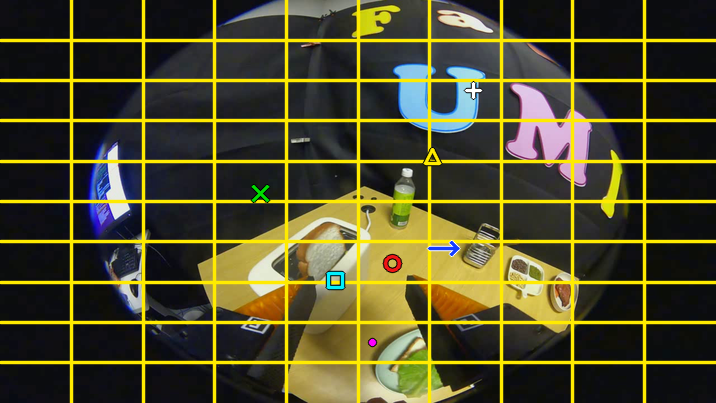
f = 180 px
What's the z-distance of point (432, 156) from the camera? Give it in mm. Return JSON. {"value_mm": 597}
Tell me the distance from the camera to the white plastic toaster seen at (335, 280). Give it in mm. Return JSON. {"value_mm": 219}
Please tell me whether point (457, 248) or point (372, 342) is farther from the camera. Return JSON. {"value": "point (457, 248)"}
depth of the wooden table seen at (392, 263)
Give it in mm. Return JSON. {"value_mm": 441}
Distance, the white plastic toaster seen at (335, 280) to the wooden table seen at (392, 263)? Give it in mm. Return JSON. {"value_mm": 253}
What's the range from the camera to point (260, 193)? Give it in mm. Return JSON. {"value_mm": 780}
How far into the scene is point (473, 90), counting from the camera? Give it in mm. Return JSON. {"value_mm": 373}
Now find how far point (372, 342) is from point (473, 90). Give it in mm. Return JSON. {"value_mm": 787}
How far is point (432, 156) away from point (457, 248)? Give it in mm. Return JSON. {"value_mm": 368}
